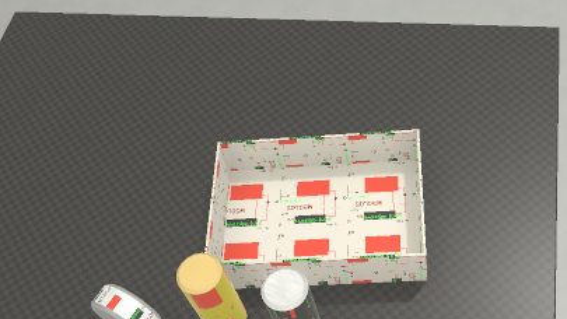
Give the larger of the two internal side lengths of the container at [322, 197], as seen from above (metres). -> 0.269
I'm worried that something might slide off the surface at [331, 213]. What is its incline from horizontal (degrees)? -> 0
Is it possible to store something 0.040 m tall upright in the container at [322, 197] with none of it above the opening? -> yes
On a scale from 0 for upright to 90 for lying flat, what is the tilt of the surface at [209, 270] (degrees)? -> 89
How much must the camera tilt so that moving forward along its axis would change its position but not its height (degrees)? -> 52
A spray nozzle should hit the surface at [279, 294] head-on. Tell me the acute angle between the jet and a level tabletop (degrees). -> 90
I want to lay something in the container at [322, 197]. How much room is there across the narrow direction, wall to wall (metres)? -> 0.185
